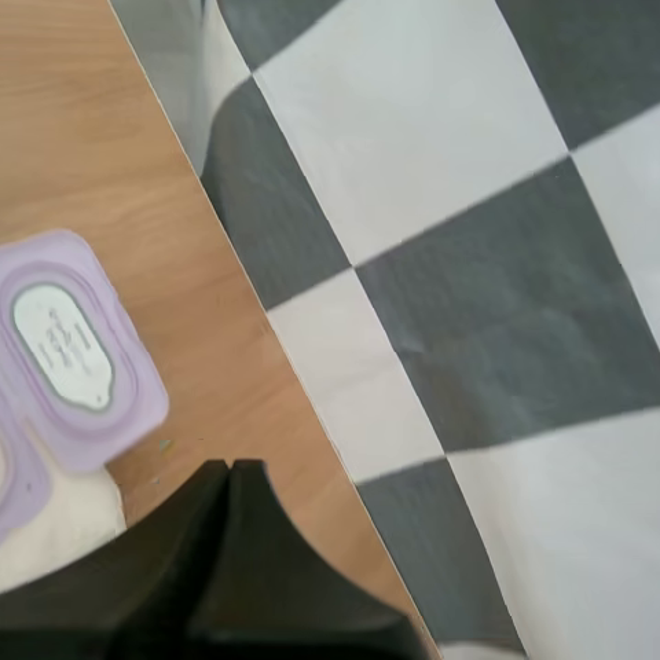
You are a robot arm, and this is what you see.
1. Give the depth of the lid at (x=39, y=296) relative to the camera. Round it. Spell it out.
twenty-five centimetres
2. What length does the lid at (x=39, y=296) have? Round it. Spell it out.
eleven centimetres
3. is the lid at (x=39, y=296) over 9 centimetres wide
no
